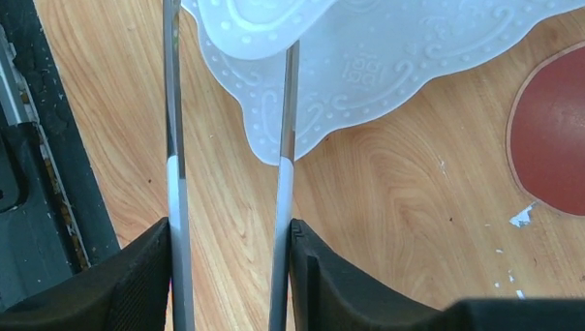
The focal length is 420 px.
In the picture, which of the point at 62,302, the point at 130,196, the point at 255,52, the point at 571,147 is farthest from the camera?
the point at 130,196

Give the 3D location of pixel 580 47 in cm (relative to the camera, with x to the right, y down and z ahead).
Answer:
(14.3, -5.9, 22.4)

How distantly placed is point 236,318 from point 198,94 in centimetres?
13.8

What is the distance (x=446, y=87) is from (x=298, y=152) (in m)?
0.087

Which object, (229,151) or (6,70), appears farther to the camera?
(6,70)

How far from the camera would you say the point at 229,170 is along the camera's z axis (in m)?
0.247

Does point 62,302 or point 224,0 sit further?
point 224,0

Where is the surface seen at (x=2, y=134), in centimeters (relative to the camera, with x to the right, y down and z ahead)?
(-19.3, -2.1, 25.8)

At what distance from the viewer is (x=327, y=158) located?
240 millimetres

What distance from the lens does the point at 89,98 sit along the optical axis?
258 millimetres

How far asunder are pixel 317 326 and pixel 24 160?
258 mm

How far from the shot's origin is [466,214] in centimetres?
23.1

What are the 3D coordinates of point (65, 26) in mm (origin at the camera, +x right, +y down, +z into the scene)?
(-149, -91, 260)

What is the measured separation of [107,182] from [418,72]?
195 mm

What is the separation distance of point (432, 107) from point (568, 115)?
0.065 metres

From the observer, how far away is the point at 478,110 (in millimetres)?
230

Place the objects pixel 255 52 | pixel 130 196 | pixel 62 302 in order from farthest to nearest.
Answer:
pixel 130 196, pixel 255 52, pixel 62 302

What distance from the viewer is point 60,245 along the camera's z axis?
0.863 feet

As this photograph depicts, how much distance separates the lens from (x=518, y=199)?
0.749ft

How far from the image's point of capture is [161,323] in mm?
121

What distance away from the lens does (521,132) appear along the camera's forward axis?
0.746 ft

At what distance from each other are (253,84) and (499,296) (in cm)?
17.3

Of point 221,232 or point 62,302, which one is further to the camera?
point 221,232
